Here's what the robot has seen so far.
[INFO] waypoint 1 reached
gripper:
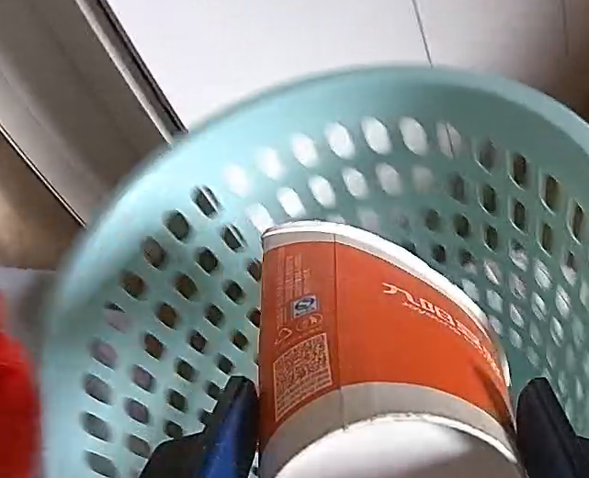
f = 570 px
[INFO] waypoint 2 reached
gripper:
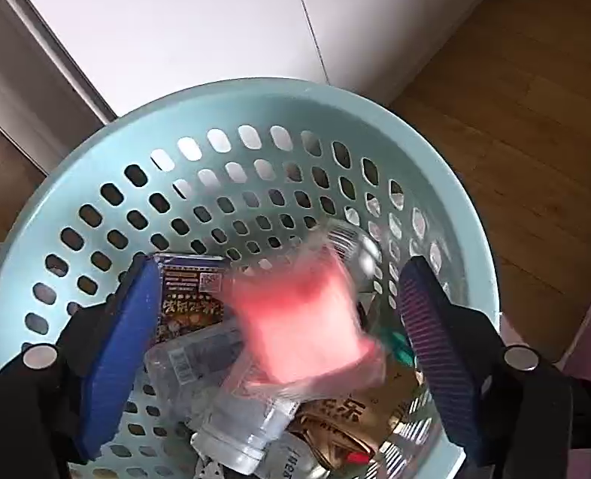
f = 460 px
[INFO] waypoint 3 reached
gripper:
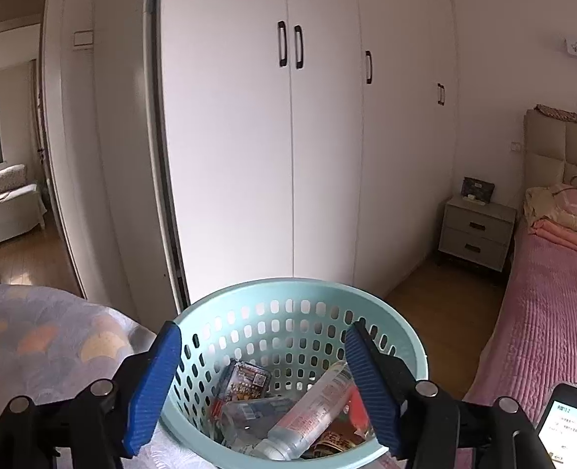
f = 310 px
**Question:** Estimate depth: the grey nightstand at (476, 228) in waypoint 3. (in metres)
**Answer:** 1.699

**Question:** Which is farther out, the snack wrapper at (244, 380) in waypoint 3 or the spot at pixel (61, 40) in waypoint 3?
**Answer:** spot at pixel (61, 40) in waypoint 3

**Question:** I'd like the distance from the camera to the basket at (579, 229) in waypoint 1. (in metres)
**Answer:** 0.216

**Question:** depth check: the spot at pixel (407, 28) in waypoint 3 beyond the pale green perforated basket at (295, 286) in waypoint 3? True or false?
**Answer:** True.

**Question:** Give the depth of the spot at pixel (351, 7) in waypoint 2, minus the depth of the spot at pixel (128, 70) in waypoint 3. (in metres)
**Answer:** 0.242

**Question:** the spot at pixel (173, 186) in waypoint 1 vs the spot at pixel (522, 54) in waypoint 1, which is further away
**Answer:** spot at pixel (522, 54) in waypoint 1

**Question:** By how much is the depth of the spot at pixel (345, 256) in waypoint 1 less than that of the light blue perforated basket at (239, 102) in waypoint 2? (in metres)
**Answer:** 0.117

